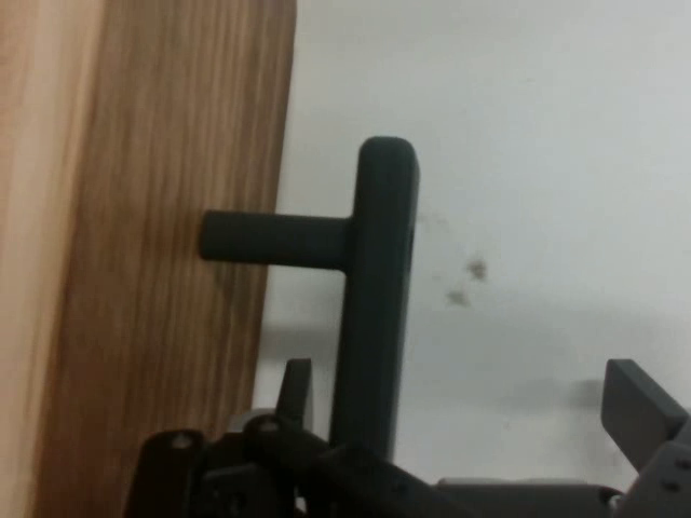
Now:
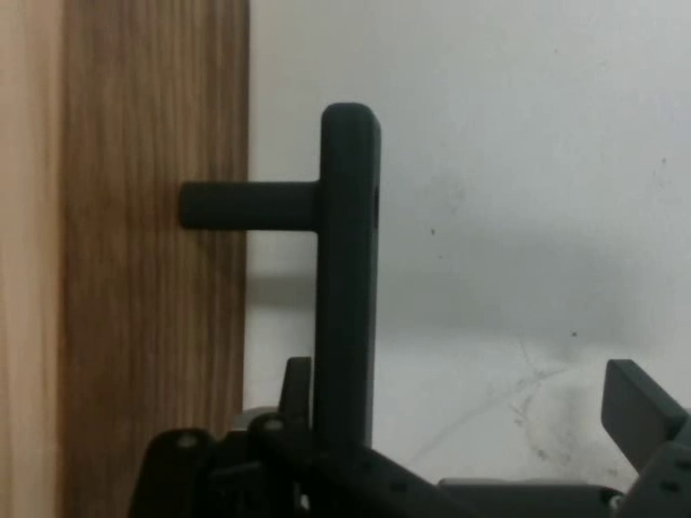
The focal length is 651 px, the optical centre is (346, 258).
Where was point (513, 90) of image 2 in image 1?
out of view
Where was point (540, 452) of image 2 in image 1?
out of view
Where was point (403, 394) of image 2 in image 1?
out of view
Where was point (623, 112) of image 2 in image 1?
out of view
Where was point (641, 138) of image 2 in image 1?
out of view
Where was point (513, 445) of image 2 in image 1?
out of view
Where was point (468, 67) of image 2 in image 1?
out of view
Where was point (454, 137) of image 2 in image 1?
out of view
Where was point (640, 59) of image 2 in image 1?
out of view
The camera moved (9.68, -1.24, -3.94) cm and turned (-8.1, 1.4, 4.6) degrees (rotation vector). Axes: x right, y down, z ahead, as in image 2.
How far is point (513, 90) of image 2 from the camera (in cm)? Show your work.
In image 1: out of view, so can't triangulate
Estimated depth: about 23.4 cm
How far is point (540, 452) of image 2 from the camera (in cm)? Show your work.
In image 1: out of view, so can't triangulate
Estimated depth: about 23.3 cm
